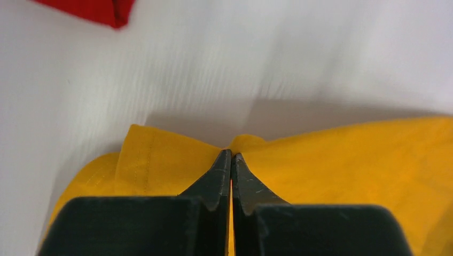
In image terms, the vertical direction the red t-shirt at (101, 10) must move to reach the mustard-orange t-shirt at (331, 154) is down.
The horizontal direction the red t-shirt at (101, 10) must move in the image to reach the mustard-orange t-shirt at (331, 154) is right.
